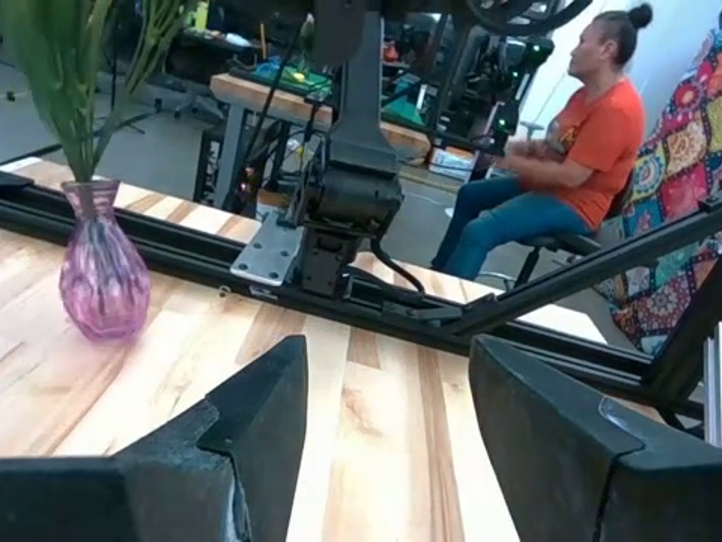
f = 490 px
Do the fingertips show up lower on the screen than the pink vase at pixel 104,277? Yes.
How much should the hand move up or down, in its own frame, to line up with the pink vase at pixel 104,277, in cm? 5.6 centimetres down.
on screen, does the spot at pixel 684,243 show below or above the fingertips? Above.
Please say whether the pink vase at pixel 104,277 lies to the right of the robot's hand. No.
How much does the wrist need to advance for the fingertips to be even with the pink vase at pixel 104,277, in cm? Approx. 20.5 centimetres.
